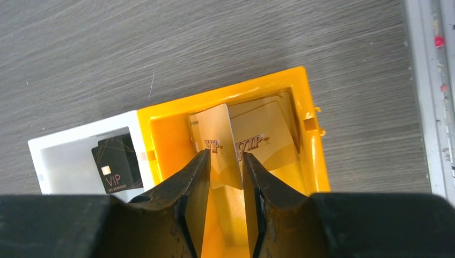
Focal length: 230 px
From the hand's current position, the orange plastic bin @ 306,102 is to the right.
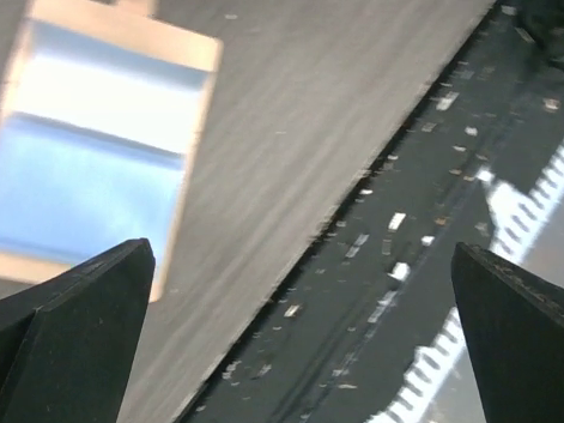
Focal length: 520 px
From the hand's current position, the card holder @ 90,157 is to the left.
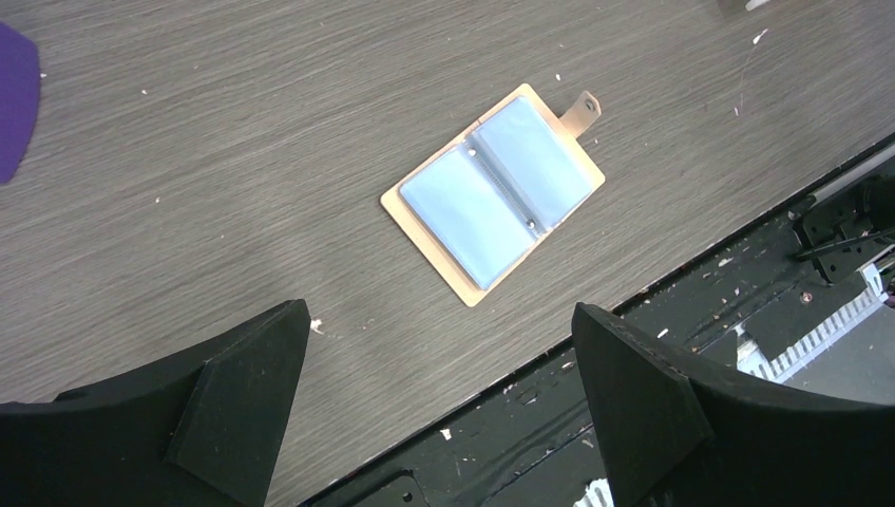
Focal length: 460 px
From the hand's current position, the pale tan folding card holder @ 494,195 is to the right.
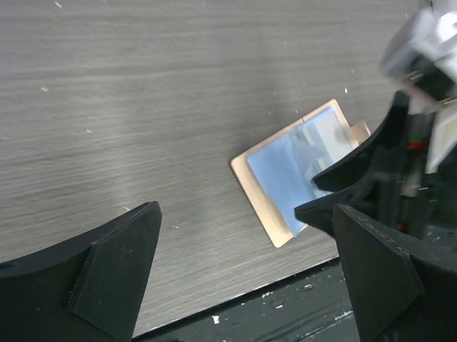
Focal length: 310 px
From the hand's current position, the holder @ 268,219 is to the right.
